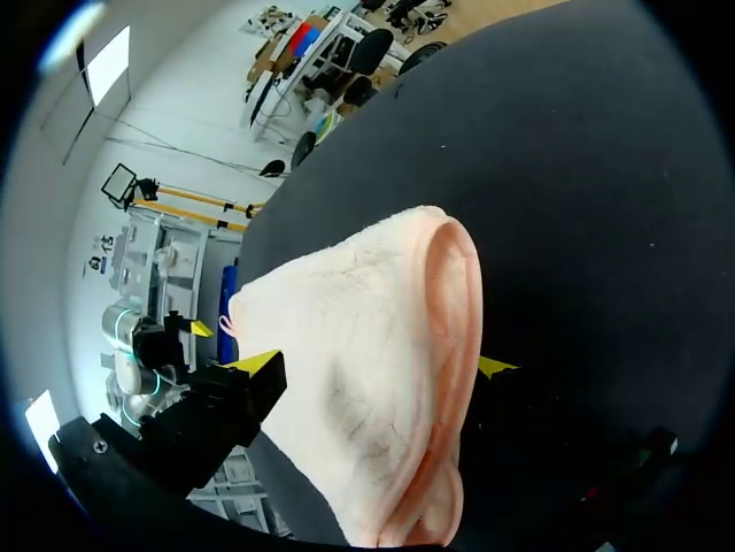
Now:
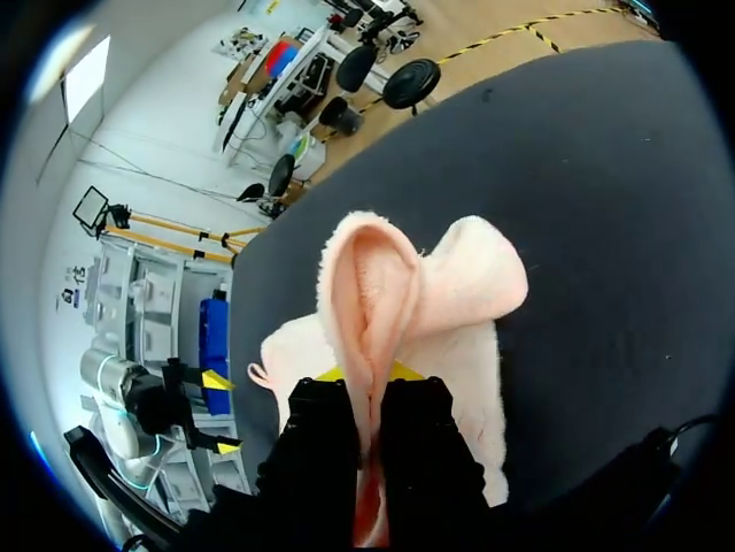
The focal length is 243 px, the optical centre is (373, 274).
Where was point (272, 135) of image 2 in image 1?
[301, 111]
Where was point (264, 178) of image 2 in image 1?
[290, 153]
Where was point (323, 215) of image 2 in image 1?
[289, 202]
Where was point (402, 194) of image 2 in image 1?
[325, 190]
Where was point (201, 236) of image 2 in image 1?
[226, 207]
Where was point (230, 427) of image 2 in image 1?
hidden
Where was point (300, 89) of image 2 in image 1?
[328, 66]
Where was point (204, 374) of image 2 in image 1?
[193, 323]
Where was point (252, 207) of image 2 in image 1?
[276, 181]
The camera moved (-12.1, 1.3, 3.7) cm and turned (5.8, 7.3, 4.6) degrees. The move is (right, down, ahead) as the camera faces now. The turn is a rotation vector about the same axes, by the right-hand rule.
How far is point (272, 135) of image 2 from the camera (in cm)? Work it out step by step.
Same point in image 1: (301, 111)
Lens distortion: too large to triangulate
Depth ≈ 228.8 cm
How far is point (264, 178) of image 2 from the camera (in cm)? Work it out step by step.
Same point in image 1: (290, 153)
Lens distortion: too large to triangulate
Depth ≈ 225.5 cm
